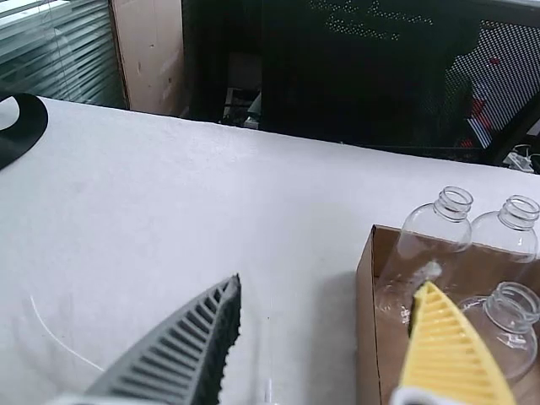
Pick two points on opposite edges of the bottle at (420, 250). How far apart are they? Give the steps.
True size ≈ 4.6 cm
Endpoints: (400, 235), (447, 270)
Apparent size = sqrt((447 - 400)^2 + (270 - 235)^2) = 59 px
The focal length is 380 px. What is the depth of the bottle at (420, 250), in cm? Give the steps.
Distance from the camera = focal length * true size / apparent size = 380 * 4.6 / 59 = 29.6 cm
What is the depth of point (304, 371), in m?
0.30
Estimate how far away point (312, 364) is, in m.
0.30
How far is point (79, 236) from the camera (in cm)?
38.7
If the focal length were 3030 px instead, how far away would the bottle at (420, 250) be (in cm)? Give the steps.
Distance from the camera = focal length * true size / apparent size = 3030 * 4.6 / 59 = 236.2 cm
